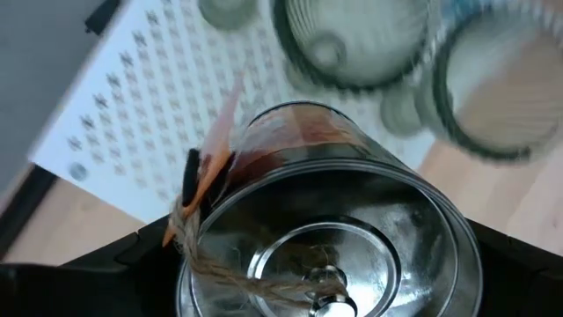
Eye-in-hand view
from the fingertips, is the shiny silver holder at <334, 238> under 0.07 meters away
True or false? True
